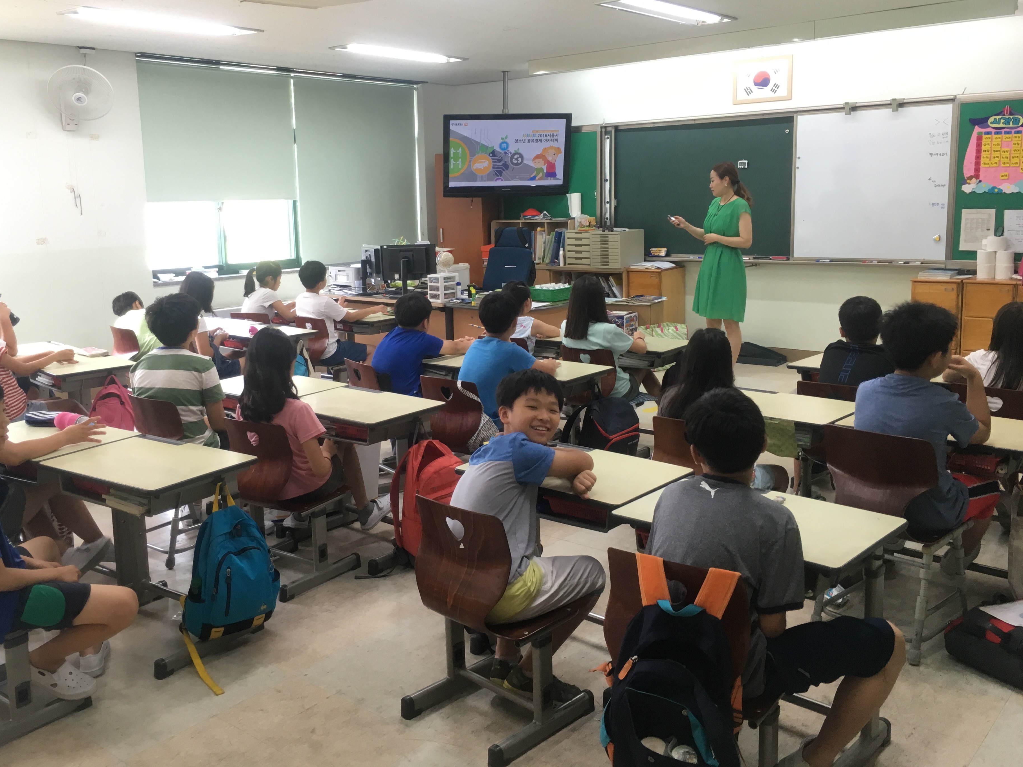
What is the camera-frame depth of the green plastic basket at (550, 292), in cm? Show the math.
Edge pixels: (530, 293), (570, 292)
Real size parallel to the image plane ≈ 32.3 cm
Apparent size = √((570 - 530)² + (293 - 292)²) = 40 px
Focal length ≈ 870 px
Depth = focal length · real size / apparent size = 870 · 32.3 / 40 = 702.5 cm
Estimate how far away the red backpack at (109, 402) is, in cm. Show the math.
Edge pixels: (113, 375), (113, 427)
Real size parallel to the image plane ≈ 23.1 cm
Apparent size = 427 - 375 = 52 px
Depth = focal length · real size / apparent size = 870 · 23.1 / 52 = 386.5 cm
